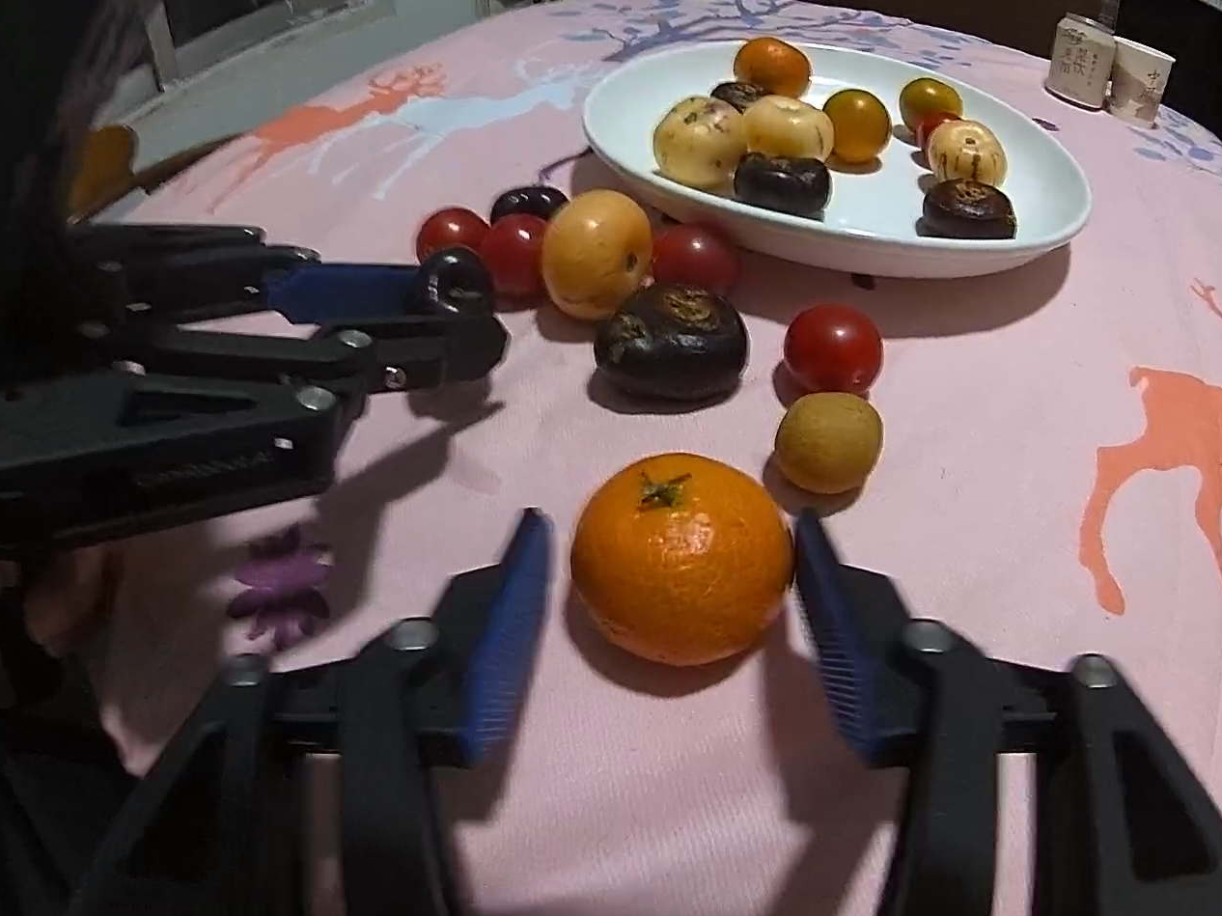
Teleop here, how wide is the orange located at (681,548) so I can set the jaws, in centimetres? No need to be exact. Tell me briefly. Edge to edge, the orange located at (681,548) spans 4 centimetres.
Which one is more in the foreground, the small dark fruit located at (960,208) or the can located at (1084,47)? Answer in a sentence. Of the two, the small dark fruit located at (960,208) and the can located at (1084,47), the one nearest the camera is the small dark fruit.
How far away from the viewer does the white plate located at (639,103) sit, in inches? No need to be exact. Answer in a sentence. The distance between the lens and the white plate located at (639,103) is 12 inches.
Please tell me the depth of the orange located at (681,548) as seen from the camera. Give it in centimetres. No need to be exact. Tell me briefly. The depth of the orange located at (681,548) is 10 centimetres.
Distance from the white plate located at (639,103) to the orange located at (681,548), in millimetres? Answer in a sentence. The distance separating the orange located at (681,548) and the white plate located at (639,103) is roughly 273 millimetres.
